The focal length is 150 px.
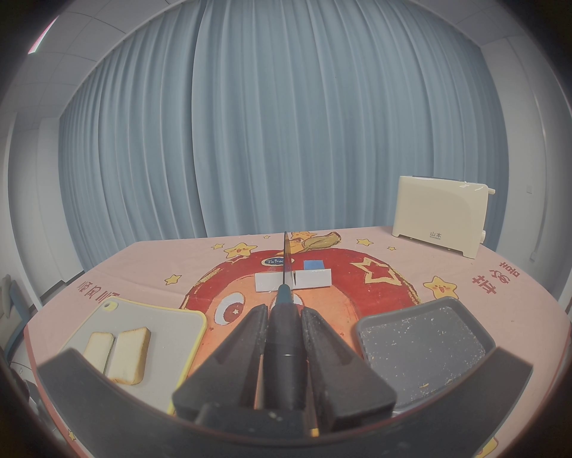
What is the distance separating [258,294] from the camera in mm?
225

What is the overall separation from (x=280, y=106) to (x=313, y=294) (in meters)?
0.98

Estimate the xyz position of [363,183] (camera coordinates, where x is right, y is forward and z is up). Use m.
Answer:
(0.456, 0.842, 0.270)

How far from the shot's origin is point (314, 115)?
29.40 inches

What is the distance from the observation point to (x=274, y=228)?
3.227 ft

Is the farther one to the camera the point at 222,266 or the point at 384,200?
the point at 384,200

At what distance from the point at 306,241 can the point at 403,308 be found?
0.27 metres

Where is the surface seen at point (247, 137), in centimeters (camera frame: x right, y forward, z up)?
(-23.5, 83.9, 55.7)

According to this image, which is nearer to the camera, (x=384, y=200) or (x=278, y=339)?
(x=278, y=339)

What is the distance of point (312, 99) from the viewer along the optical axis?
2.353 feet

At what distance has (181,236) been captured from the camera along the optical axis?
101.0 centimetres

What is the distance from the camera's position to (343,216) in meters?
0.95

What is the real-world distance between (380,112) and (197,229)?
139.6cm

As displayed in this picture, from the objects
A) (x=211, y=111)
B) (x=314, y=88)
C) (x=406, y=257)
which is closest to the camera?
(x=406, y=257)

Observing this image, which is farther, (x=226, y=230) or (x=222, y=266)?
(x=226, y=230)

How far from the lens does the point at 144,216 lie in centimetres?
99.1

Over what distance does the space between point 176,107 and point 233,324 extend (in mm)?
1233

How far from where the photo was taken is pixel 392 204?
88.2 cm

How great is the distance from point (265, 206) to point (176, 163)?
25.96 inches

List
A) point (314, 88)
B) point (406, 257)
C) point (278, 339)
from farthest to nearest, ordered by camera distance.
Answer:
point (314, 88)
point (406, 257)
point (278, 339)

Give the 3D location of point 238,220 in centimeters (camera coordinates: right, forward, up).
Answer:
(-30.1, 95.2, 5.3)

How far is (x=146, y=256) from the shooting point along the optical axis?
36.4 cm

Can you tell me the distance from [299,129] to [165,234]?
3.992 feet
